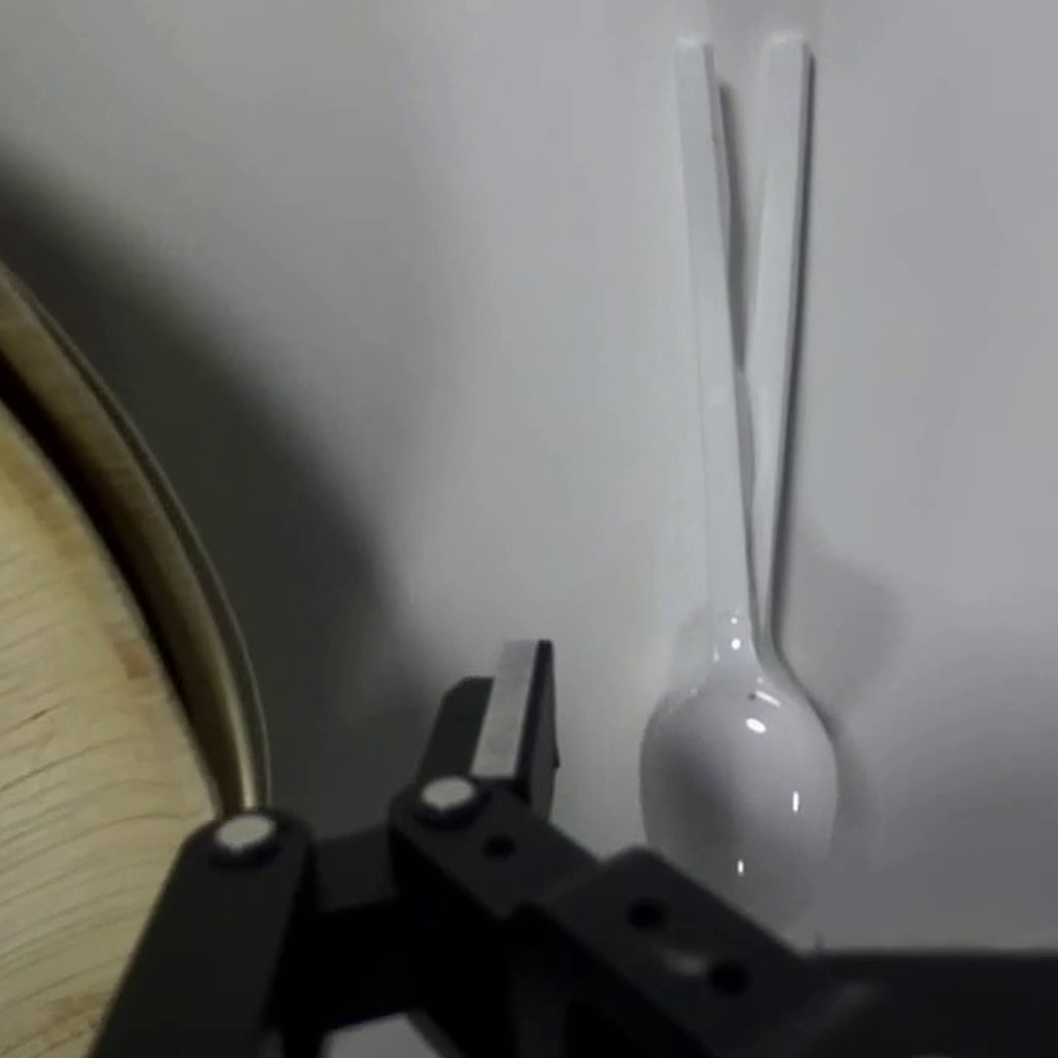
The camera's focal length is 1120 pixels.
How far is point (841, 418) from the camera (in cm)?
20.4
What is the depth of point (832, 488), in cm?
21.0
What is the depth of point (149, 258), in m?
0.187
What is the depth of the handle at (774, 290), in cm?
19.6
